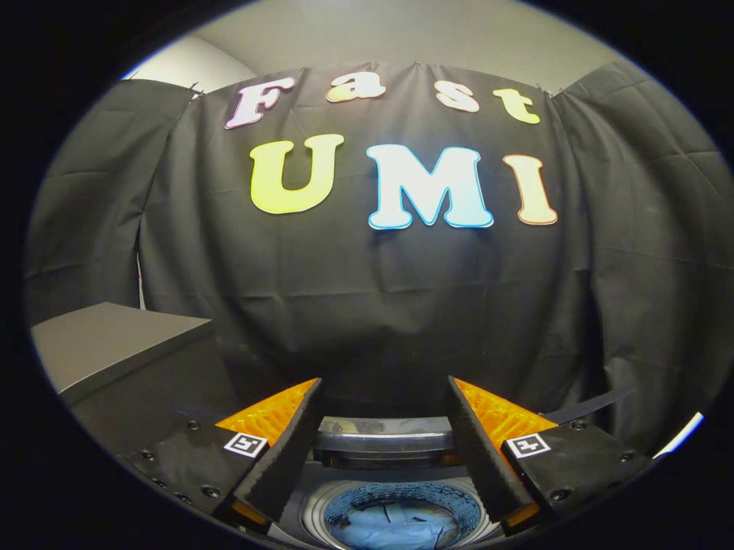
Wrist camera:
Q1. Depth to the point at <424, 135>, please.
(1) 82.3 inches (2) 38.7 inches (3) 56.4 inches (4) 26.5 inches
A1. 4

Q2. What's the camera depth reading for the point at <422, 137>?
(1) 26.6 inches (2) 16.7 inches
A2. 1

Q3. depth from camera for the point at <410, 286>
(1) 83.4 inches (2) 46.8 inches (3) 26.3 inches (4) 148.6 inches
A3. 3

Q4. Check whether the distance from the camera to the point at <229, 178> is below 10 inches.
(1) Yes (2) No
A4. 2

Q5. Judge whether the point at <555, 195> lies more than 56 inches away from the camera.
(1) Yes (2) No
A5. 2

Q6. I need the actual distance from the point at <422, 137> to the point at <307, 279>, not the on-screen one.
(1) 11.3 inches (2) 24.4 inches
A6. 2

